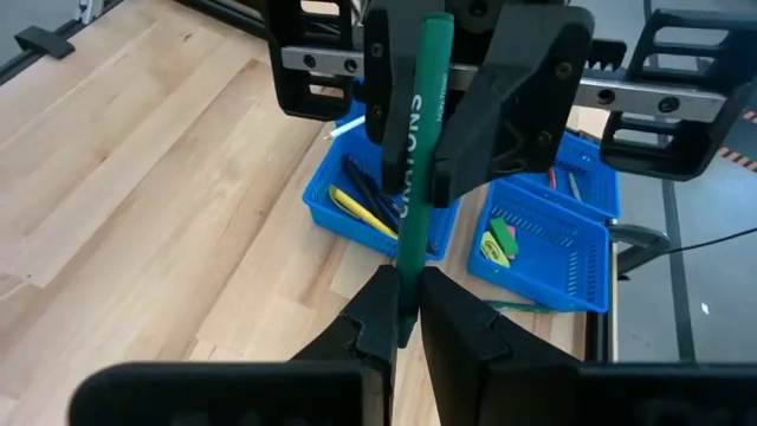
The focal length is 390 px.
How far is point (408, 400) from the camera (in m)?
0.36
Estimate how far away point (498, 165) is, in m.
0.14
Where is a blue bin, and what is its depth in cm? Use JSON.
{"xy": [558, 272], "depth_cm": 46.9}
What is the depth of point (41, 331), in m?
0.32
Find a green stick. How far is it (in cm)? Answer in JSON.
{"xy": [438, 27], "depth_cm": 8.8}
